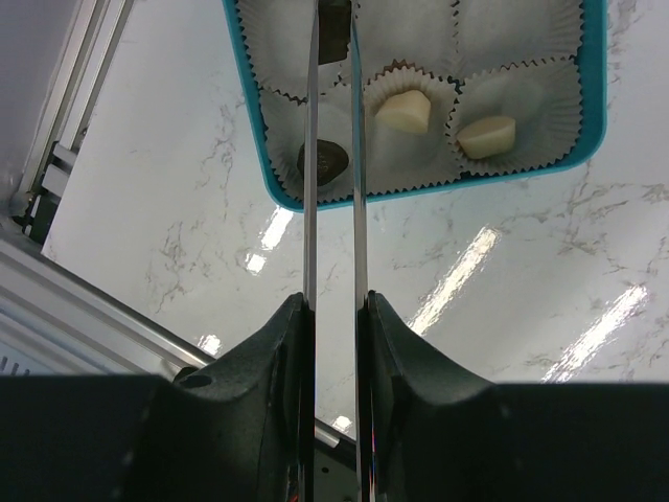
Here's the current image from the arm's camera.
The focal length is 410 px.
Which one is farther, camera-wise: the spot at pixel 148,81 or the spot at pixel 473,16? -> It's the spot at pixel 148,81.
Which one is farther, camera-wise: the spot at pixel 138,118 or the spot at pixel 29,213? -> It's the spot at pixel 29,213.
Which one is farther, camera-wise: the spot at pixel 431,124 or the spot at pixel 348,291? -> It's the spot at pixel 348,291.
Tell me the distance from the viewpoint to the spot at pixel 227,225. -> Close to 304mm.
